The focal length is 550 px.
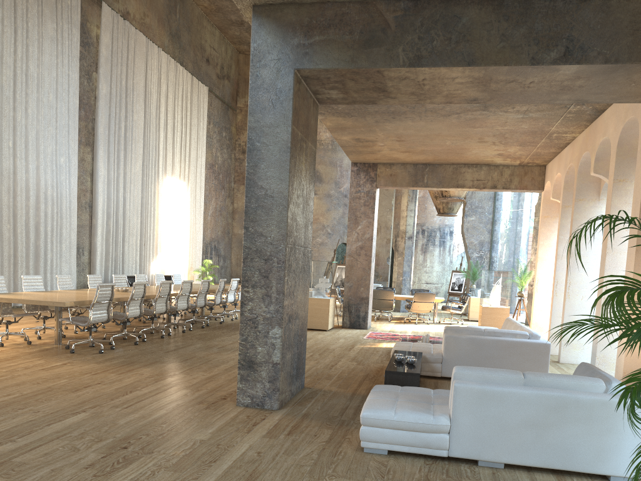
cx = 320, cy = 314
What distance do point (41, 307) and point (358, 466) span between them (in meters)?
7.48

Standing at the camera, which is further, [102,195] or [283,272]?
[102,195]

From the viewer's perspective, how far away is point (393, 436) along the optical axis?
4.26m

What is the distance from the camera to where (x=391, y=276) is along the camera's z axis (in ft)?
87.8

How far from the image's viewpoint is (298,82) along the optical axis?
17.4 feet

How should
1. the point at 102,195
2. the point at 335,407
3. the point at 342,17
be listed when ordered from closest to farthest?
the point at 342,17, the point at 335,407, the point at 102,195

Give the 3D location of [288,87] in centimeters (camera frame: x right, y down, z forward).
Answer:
(-30, -213, 518)

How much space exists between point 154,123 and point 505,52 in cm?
1671

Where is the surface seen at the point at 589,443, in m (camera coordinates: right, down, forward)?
(1.95, 0.93, 3.99)

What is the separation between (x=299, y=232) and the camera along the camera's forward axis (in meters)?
5.77

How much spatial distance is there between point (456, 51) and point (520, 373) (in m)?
2.87

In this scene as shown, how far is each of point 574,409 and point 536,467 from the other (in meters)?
0.56

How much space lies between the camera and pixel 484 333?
7.37m

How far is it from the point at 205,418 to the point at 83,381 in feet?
6.67

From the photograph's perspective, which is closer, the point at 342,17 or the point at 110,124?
the point at 342,17

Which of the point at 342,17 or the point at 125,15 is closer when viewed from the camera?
the point at 342,17

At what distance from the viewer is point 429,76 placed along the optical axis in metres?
5.16

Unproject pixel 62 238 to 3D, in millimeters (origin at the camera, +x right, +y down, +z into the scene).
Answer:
(-6949, -2066, 14840)

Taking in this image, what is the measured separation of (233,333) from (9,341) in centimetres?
395

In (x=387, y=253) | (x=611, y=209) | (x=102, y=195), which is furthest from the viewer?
(x=387, y=253)

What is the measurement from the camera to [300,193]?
18.6 feet

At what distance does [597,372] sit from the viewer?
14.4 feet

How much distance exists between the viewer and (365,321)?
1296 centimetres
